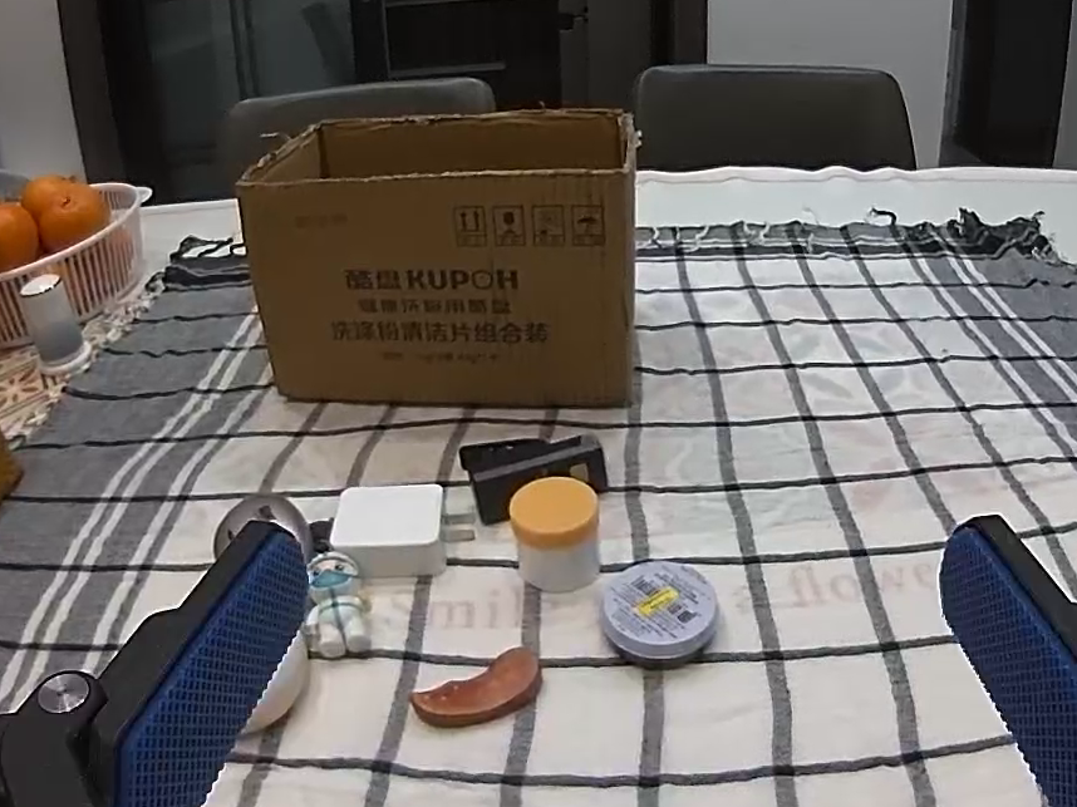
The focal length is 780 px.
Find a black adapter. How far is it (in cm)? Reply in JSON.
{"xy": [534, 462], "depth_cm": 38.1}
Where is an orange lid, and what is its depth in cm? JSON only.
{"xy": [555, 531], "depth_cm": 32.2}
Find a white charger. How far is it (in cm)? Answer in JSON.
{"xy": [389, 530], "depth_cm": 34.3}
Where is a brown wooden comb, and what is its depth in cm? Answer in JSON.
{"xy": [480, 688], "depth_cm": 27.9}
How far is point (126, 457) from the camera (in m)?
0.415
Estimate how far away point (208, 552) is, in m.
0.349
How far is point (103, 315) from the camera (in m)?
0.585
